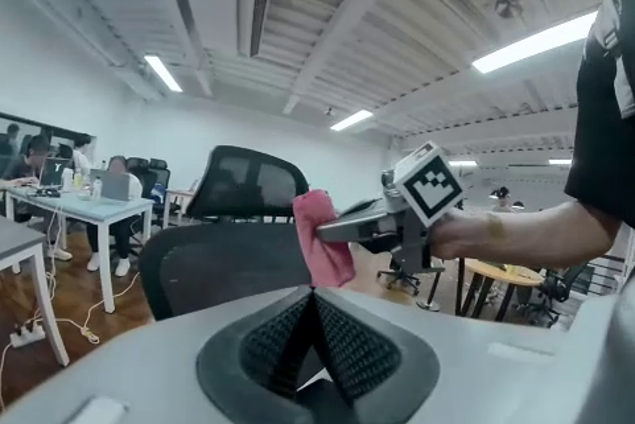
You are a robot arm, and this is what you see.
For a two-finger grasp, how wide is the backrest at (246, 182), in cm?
Around 14.5 cm, I'd say.

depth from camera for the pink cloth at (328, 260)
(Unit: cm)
The pink cloth at (328, 260) sits about 26.8 cm away.

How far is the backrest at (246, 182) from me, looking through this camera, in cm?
40.6 cm or so.

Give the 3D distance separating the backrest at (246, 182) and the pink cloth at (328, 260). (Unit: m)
Just about 0.239 m.

